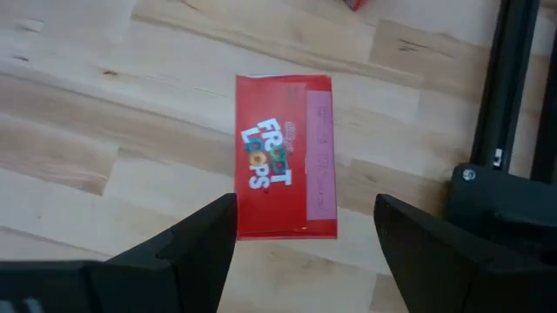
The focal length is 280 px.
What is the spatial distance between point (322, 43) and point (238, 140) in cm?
13.8

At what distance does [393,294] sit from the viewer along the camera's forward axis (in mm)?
200

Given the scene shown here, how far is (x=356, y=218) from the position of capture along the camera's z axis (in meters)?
0.20

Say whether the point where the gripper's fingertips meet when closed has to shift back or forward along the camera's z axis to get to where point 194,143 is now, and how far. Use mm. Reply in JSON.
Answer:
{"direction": "forward", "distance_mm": 99}

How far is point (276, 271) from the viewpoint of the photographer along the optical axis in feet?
0.66

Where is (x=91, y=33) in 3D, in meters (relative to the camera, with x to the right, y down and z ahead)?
(-0.148, -0.098, 0.215)

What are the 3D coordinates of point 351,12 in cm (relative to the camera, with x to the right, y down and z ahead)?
(5.4, -11.6, 21.9)

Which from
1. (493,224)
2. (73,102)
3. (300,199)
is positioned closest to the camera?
(300,199)

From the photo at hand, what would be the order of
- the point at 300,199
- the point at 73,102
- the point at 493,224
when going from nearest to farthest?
the point at 300,199 → the point at 493,224 → the point at 73,102

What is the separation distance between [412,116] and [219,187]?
154 millimetres

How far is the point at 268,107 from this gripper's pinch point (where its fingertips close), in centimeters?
4.5

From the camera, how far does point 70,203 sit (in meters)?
0.20

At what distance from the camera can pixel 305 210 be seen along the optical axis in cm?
11.3

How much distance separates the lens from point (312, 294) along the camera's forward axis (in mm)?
200

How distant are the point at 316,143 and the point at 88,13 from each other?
0.22m

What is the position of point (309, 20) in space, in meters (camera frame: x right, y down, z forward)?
(0.021, -0.109, 0.218)

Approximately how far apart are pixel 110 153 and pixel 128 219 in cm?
5.1

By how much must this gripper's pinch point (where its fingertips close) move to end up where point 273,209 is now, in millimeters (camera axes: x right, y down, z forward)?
(-14, 2, 4)

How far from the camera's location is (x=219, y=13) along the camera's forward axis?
21.7 centimetres

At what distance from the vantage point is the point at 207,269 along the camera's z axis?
0.07 meters

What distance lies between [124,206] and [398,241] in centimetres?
19.1

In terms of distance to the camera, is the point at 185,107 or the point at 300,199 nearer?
the point at 300,199

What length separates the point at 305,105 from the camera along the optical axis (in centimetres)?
11.8

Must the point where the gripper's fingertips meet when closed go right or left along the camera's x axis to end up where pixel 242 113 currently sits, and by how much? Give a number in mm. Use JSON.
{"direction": "left", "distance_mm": 27}

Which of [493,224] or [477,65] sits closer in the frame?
[493,224]

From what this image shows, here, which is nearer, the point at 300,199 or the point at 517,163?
the point at 300,199

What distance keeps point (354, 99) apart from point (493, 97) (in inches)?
4.30
